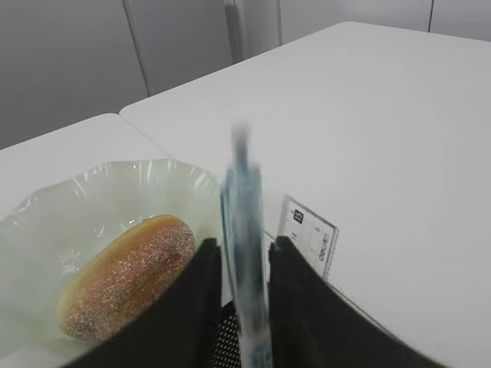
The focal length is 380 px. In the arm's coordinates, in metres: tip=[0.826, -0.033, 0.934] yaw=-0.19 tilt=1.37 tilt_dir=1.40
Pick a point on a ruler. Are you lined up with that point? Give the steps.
Ruler: pixel (311, 234)
Spot straight below the gripper: below the image
Error right in the image ≈ 0.027 m
Error up in the image ≈ 0.025 m
Image right, in the arm's axes = (cos(yaw), sin(yaw)) = (cos(-0.19), sin(-0.19)) = (0.982, -0.189)
Image up, in the arm's axes = (-sin(yaw), cos(yaw)) = (0.189, 0.982)
Move = error right × image right + error up × image up = 0.027 × (0.982, -0.189) + 0.025 × (0.189, 0.982) = (0.031, 0.019) m
New position = tip + move = (0.826, -0.033) + (0.031, 0.019) = (0.857, -0.014) m
Length of the move = √(0.031² + 0.019²) = 0.036 m
Lined up (within 0.02 m)? 0.036 ≥ 0.02, so no
